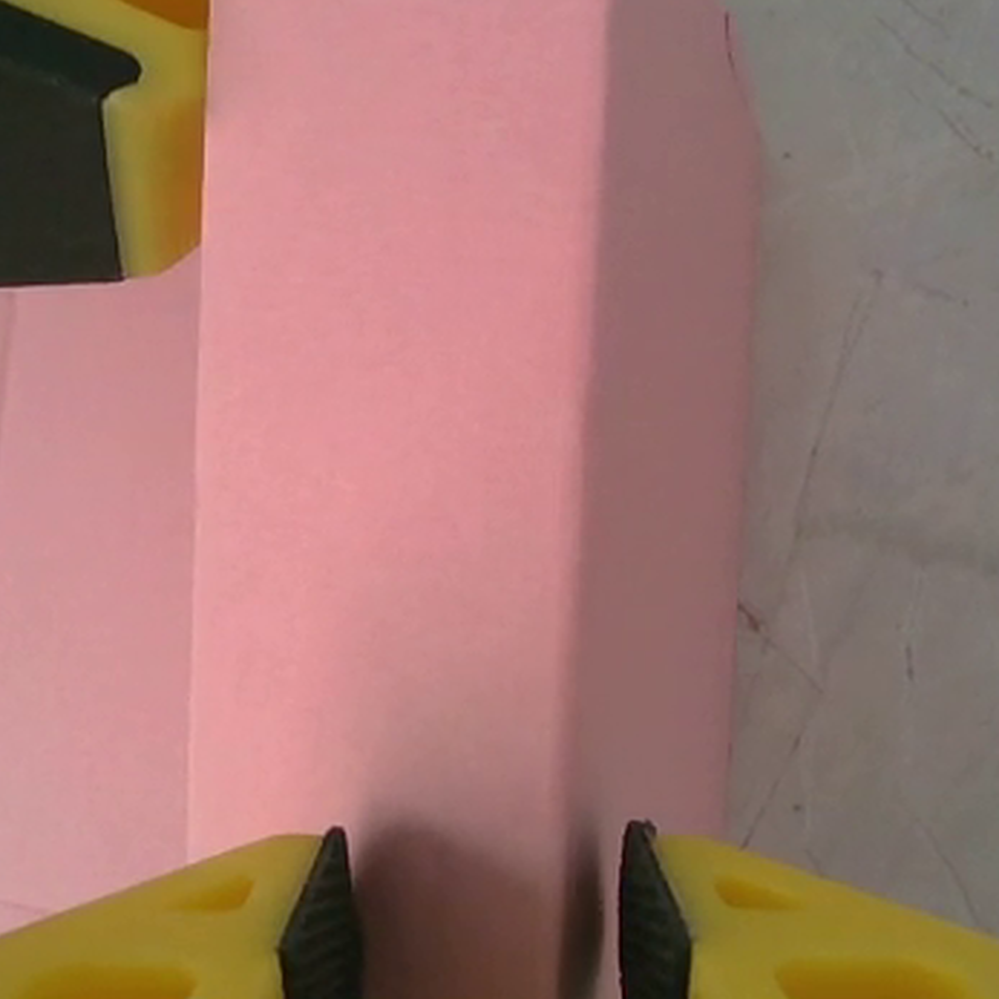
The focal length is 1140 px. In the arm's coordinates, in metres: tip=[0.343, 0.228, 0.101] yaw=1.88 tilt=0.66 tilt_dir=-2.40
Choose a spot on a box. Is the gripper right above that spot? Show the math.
Box: pixel (430, 295)
Where the gripper would land: (488, 896)
Offset right in the picture ≈ -0.002 m
Offset up in the picture ≈ 0.049 m
Picture right, in the arm's axes = (cos(yaw), sin(yaw)) = (cos(1.88), sin(1.88)) = (-0.304, 0.953)
Picture up, in the arm's axes = (-sin(yaw), cos(yaw)) = (-0.953, -0.304)
Move = offset right * picture right + offset up * picture up = -0.002 * (-0.304, 0.953) + 0.049 * (-0.953, -0.304) = (-0.046, -0.017) m
New position = tip + move = (0.343, 0.228) + (-0.046, -0.017) = (0.297, 0.211) m
Length of the move = sqrt((-0.046)^2 + (-0.017)^2) = 0.049 m
Lined up (within 0.02 m)? 0.049 >= 0.02, so no
